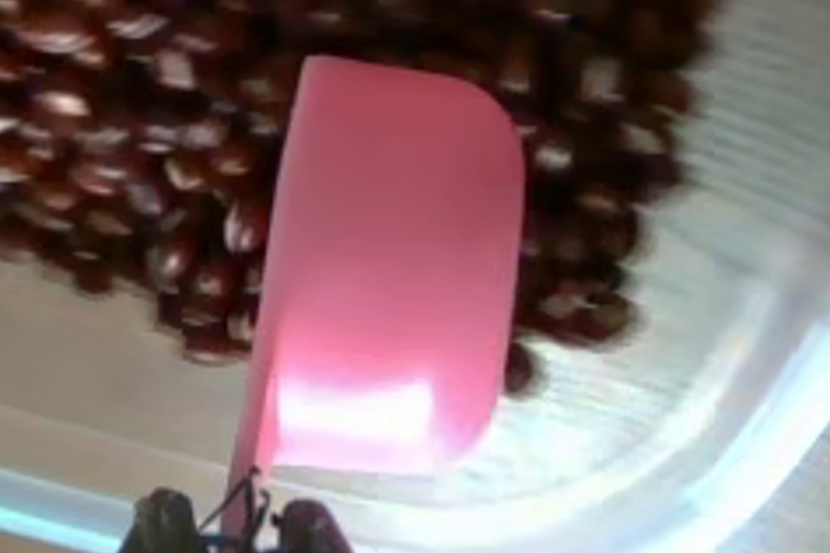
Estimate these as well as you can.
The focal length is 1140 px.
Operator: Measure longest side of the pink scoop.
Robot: approximately 4 cm
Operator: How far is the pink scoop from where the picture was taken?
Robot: approximately 11 cm
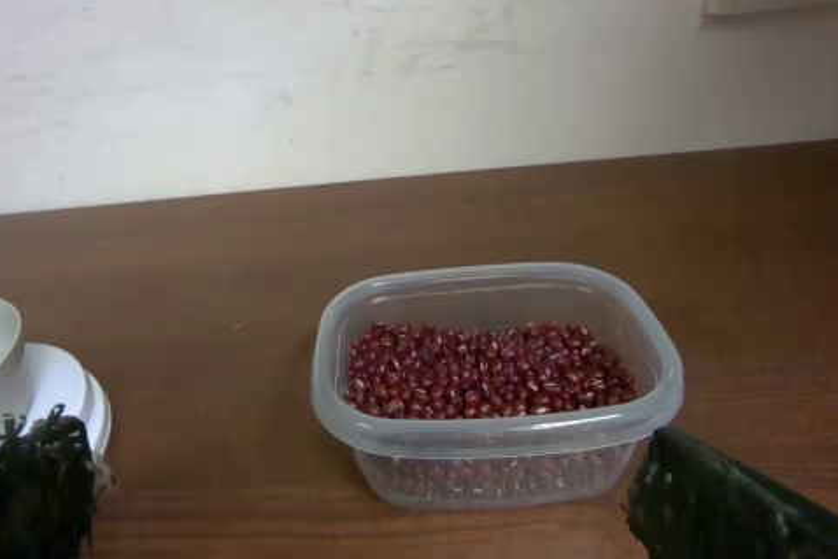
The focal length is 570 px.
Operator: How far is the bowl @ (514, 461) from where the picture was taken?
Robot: approximately 24 cm
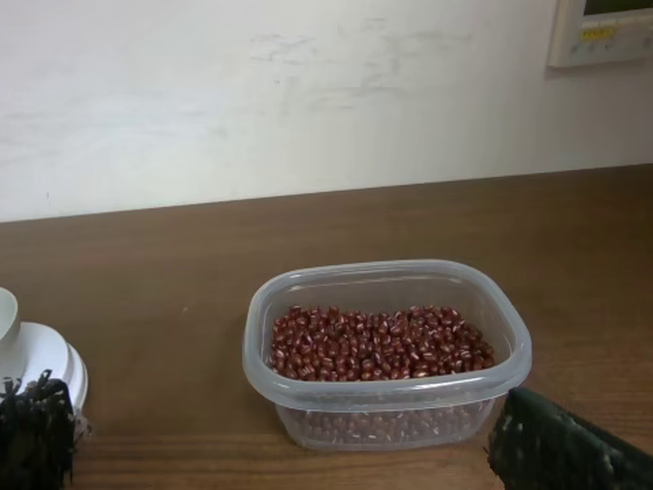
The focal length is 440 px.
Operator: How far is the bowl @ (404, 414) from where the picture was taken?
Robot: approximately 24 cm
